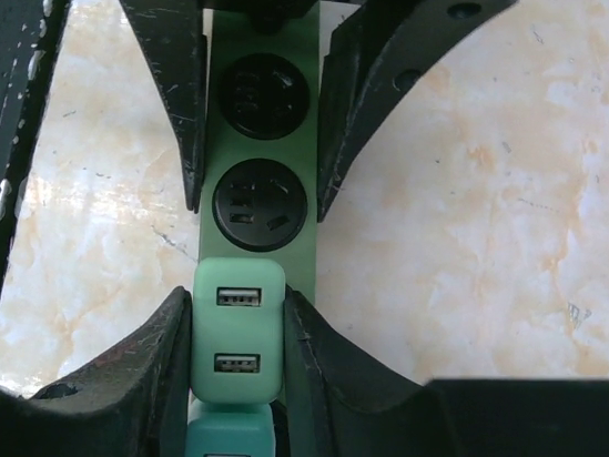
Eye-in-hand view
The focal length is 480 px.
What's the z-distance of point [533, 12] from the camera?

26 centimeters.

Need the closer of point [22, 0] and point [592, 159] to the camera.

Point [22, 0].

Does point [454, 40] appear deeper in the image than point [242, 244]?

Nope.

am i right that point [88, 344] is further from camera than point [337, 78]

Yep.

What's the straight distance from point [88, 344] over to point [592, 159]?

26 centimeters.

